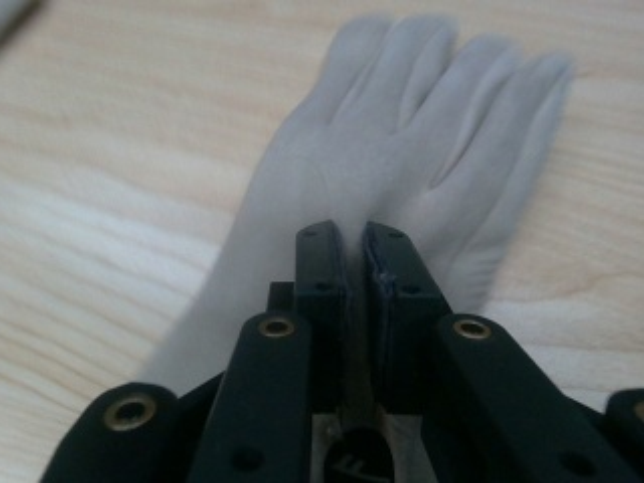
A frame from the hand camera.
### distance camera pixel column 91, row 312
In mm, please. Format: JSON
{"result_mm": 120}

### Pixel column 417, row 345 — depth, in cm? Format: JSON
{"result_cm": 7.7}

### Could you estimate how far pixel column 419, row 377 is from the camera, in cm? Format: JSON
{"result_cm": 7.8}

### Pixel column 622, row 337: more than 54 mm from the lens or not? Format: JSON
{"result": true}

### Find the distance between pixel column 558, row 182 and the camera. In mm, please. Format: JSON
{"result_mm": 152}

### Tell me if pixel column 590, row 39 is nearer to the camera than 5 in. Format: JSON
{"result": false}

